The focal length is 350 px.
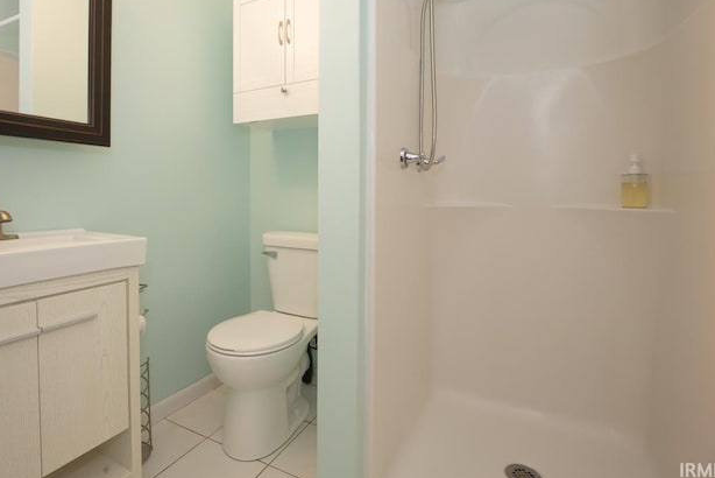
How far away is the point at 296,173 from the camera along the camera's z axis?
186cm

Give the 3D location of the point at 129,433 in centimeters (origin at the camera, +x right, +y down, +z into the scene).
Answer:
(-71, 61, 111)

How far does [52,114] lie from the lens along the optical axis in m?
1.15

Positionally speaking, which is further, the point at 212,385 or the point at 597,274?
the point at 212,385

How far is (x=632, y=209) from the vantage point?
1237mm

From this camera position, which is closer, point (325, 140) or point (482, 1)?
point (325, 140)

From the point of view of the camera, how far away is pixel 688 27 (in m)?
1.02

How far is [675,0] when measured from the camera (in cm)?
109

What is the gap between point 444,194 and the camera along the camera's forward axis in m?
1.62

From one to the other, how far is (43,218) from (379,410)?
49.4 inches

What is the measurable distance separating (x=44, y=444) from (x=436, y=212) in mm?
1489

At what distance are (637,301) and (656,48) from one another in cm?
92

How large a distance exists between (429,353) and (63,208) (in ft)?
5.08

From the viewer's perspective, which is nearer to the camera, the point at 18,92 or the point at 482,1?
the point at 18,92

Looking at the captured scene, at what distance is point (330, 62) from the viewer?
3.14 feet

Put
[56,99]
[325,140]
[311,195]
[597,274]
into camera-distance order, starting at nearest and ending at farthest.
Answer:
[325,140]
[56,99]
[597,274]
[311,195]

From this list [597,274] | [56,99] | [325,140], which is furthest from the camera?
[597,274]

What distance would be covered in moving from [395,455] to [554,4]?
183 centimetres

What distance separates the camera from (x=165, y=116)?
1.53 metres

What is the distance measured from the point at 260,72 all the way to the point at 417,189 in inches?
35.1

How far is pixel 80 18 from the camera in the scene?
1.18m

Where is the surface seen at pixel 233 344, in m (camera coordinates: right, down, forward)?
(-0.45, 0.38, 1.28)

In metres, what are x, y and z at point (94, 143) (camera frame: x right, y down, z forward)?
(-0.92, -0.33, 1.24)
